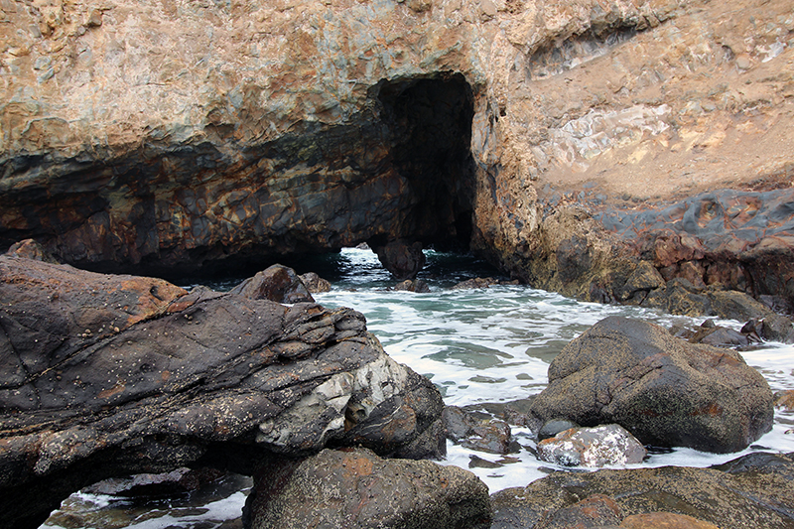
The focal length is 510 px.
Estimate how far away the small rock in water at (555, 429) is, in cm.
317.4
